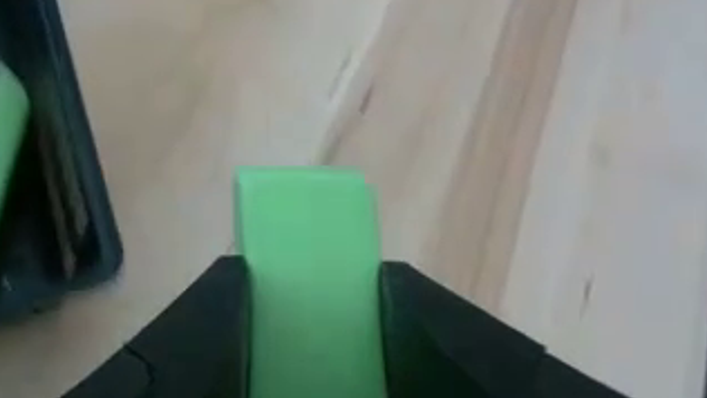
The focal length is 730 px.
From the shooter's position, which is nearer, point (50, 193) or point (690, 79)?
point (50, 193)

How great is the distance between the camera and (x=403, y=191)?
0.809ft

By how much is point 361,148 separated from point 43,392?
0.126m

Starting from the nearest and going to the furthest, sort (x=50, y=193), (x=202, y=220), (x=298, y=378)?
1. (x=298, y=378)
2. (x=50, y=193)
3. (x=202, y=220)

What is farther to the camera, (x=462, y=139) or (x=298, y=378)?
(x=462, y=139)

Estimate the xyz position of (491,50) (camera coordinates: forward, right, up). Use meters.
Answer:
(0.285, 0.051, 0.057)

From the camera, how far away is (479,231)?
0.248 meters

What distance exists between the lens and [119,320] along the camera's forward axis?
0.201 meters

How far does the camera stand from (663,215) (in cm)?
27.3

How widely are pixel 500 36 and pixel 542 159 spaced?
54mm

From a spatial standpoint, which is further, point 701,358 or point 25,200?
point 701,358

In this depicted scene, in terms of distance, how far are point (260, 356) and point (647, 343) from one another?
0.613 ft

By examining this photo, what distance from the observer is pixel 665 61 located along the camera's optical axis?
30.8cm

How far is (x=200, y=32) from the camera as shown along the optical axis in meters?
0.251

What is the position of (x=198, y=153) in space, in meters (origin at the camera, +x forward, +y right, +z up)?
(0.230, -0.051, 0.015)

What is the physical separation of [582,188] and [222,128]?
128 millimetres

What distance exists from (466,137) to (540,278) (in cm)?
5.4

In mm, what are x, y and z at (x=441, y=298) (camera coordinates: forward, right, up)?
(93, 10, -12)

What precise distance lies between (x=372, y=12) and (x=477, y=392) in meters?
0.225

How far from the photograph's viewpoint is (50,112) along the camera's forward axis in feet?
0.592

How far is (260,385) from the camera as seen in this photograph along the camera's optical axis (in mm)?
93

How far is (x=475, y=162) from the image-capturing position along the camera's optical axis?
260 millimetres

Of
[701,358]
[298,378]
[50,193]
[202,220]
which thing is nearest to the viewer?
[298,378]
